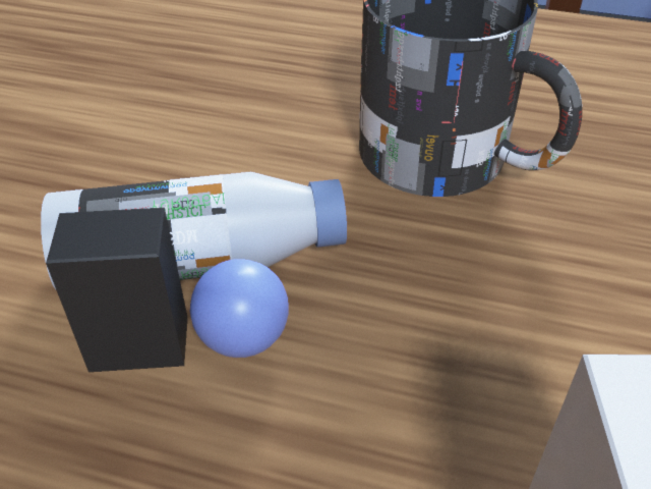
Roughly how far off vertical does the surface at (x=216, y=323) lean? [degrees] 28
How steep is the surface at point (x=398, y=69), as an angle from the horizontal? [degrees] 90
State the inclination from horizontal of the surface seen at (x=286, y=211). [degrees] 43
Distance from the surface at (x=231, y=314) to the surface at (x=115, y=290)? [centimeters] 4.3
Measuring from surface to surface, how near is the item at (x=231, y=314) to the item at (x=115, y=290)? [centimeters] 0.4
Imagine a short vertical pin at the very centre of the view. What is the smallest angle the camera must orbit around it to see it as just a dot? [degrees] 45
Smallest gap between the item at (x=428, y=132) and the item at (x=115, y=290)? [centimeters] 12.9
